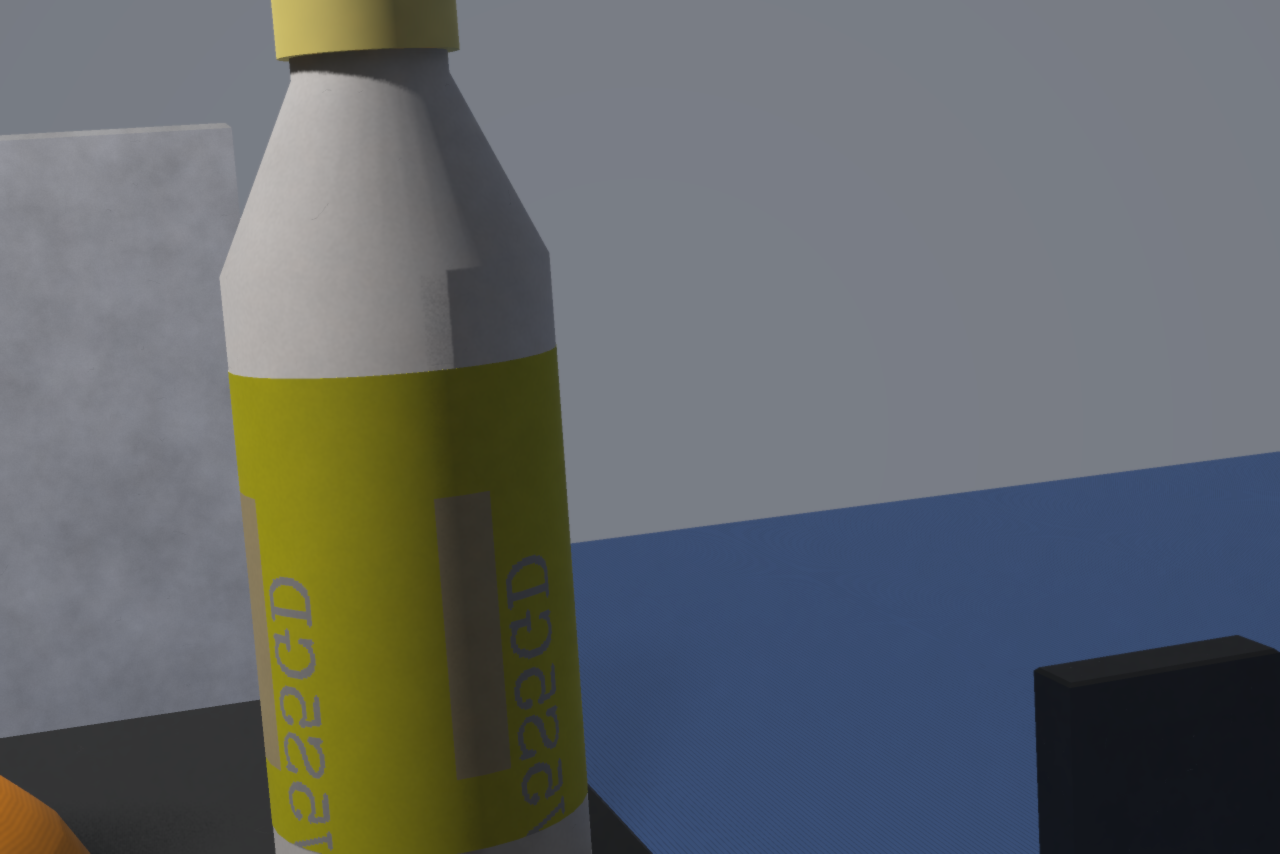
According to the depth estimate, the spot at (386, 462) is 11.2 inches from the camera.
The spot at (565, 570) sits 12.2 inches from the camera.
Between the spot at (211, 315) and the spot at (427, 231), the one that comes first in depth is the spot at (427, 231).
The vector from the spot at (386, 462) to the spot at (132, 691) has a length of 46.4 inches.
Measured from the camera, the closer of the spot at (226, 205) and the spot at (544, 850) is the spot at (544, 850).
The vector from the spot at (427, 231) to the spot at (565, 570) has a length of 2.5 inches.
